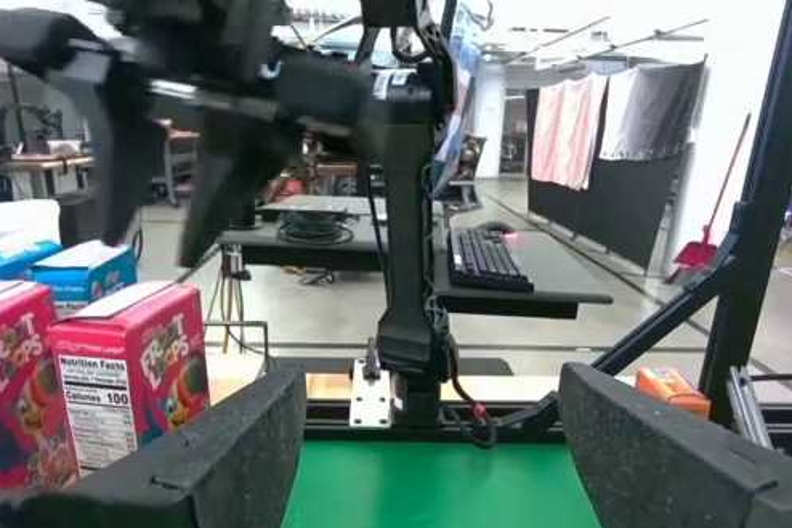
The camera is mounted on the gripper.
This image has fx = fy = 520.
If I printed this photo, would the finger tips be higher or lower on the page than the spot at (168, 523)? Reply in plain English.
The finger tips are higher in the photo.
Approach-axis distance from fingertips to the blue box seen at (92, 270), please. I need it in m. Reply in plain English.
The along-axis distance from the fingertips to the blue box seen at (92, 270) works out to 0.227 metres.
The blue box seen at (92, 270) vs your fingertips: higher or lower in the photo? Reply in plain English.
In the photo, the blue box seen at (92, 270) appears higher than the fingertips.
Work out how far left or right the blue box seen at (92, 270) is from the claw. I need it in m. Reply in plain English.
Lining my fingers up with the blue box seen at (92, 270) takes a sideways move of 0.206 metres to the left.
